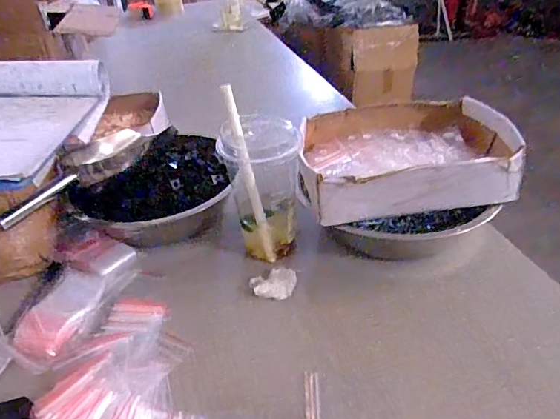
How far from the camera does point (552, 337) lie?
0.449 meters

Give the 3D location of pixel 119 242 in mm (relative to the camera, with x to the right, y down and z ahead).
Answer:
(-208, 43, 569)

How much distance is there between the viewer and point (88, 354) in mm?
445

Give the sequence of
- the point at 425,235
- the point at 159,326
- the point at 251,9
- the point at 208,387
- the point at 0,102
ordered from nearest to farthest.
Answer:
the point at 208,387 < the point at 159,326 < the point at 425,235 < the point at 0,102 < the point at 251,9

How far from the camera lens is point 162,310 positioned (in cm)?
49.6

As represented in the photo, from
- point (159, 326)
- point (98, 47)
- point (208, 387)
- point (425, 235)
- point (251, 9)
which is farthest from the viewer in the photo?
point (251, 9)

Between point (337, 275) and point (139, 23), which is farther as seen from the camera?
point (139, 23)

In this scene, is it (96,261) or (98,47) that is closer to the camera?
(96,261)

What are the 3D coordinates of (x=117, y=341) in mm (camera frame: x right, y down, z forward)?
(-170, 138, 460)

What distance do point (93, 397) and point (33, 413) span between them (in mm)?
52

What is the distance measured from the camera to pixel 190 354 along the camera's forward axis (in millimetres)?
444

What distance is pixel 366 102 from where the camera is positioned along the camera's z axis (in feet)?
5.048

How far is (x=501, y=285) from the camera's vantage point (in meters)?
0.495

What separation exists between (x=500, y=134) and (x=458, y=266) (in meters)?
0.164

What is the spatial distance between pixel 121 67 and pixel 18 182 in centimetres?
143.5

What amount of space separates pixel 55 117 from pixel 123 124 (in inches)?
9.83

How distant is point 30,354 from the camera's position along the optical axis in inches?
17.10

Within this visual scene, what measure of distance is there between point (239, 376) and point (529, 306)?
0.999ft

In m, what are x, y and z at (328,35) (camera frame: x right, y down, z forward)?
(0.172, -0.616, 1.587)

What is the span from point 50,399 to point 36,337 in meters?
0.081

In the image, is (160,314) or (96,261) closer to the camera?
(160,314)

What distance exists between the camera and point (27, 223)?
1.772 ft

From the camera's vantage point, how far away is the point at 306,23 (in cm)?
163.3
